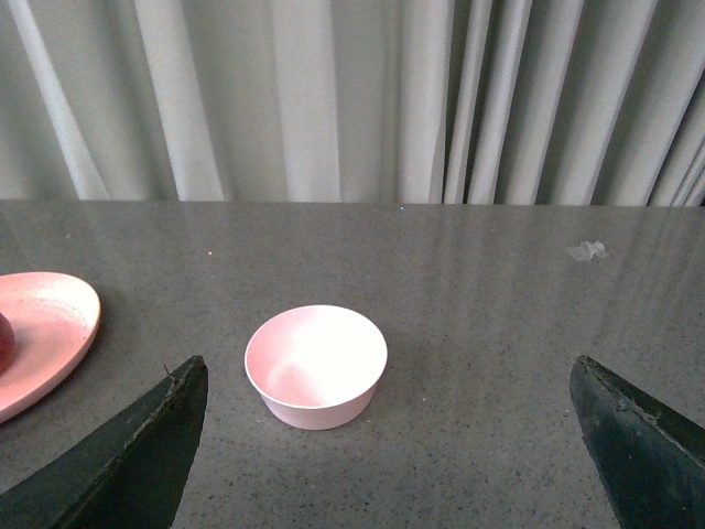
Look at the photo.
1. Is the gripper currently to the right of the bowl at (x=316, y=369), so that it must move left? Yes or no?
Yes.
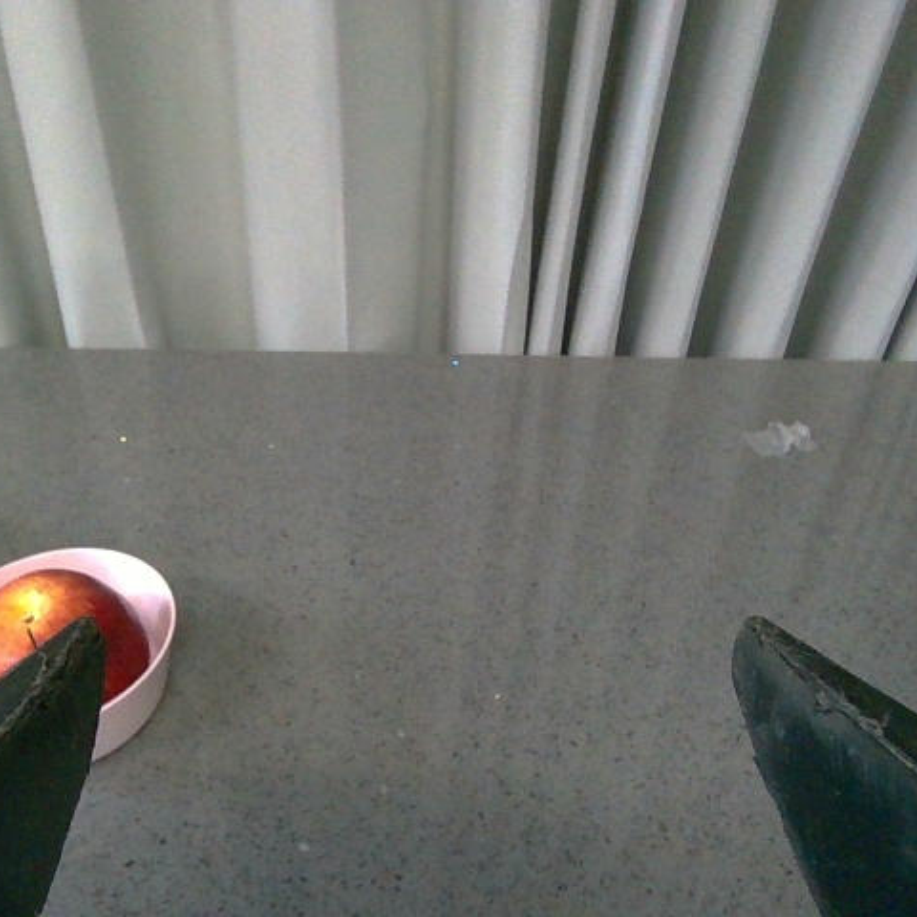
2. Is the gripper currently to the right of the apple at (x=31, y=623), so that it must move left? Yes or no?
Yes.
